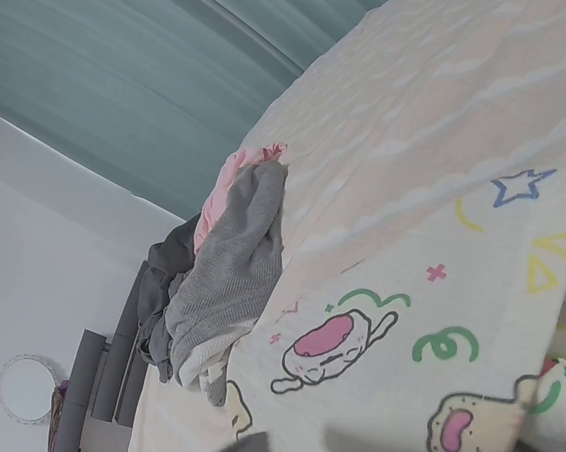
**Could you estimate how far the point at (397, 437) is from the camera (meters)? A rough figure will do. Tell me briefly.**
The camera is separated from the point at (397, 437) by 0.08 meters.

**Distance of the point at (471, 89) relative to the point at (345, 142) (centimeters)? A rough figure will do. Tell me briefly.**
Going straight from the point at (345, 142) to the point at (471, 89) covers 18 centimeters.

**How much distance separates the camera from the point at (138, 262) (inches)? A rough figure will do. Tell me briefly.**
Looking through the camera, the point at (138, 262) is about 91 inches away.

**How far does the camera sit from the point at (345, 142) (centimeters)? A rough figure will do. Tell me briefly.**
The z-distance from the camera to the point at (345, 142) is 37 centimeters.

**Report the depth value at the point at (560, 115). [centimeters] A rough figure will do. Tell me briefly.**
The camera is separated from the point at (560, 115) by 13 centimeters.

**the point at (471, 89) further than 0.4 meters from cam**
No

